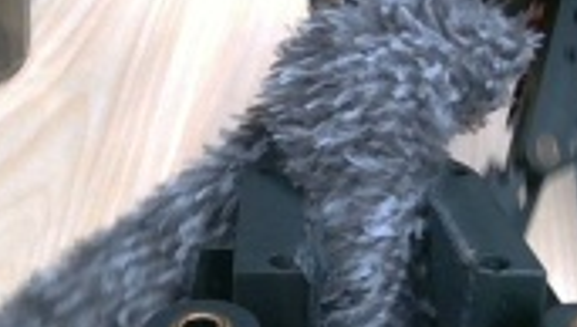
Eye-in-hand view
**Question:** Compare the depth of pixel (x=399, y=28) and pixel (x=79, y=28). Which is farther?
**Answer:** pixel (x=79, y=28)

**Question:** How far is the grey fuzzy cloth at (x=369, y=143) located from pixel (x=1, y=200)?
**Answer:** 0.234 meters

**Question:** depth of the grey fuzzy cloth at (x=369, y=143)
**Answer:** 0.101 meters

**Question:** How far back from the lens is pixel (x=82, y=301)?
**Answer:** 0.119 meters

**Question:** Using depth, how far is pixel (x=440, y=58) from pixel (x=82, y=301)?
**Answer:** 0.069 meters

